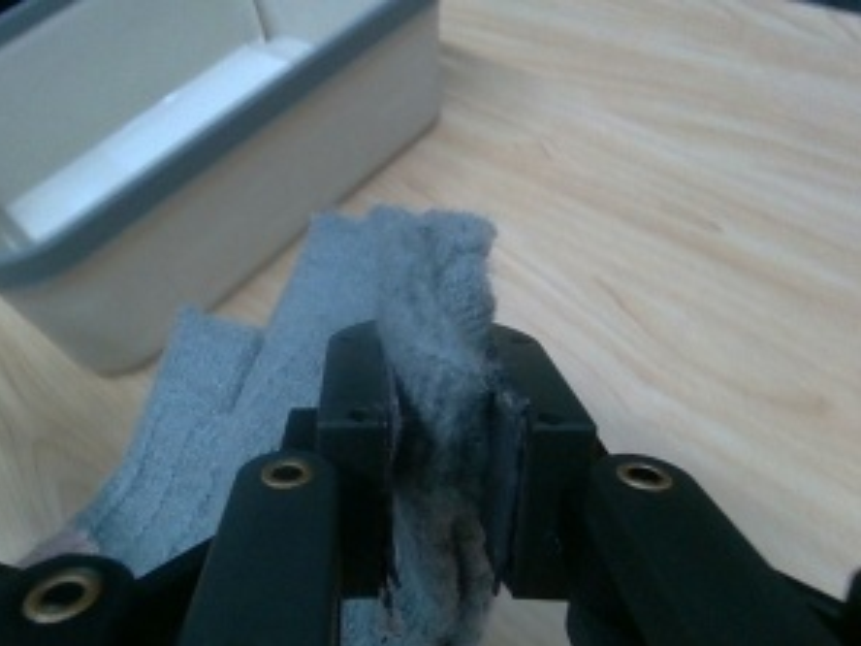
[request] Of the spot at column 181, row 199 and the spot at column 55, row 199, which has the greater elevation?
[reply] The spot at column 181, row 199.
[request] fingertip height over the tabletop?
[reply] About 0.131 m.
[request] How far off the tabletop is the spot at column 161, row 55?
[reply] About 0.028 m.
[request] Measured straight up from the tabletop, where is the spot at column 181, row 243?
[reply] About 0.050 m.
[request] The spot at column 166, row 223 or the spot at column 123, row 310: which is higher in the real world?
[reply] The spot at column 166, row 223.
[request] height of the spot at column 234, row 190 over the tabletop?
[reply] About 0.056 m.
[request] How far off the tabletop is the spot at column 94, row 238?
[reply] About 0.078 m.
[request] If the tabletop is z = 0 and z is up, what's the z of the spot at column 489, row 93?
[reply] About 0.000 m.
